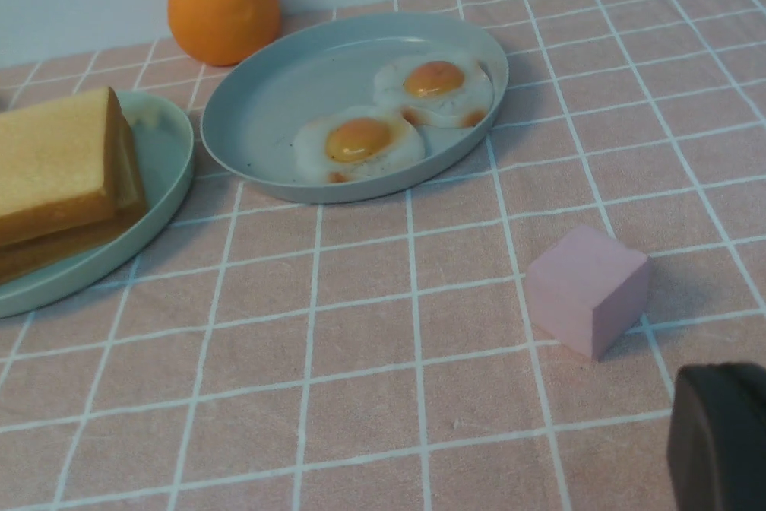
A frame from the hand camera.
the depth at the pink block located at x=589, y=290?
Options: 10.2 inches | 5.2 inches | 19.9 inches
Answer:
10.2 inches
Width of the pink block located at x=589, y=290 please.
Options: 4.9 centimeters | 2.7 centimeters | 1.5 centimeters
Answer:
4.9 centimeters
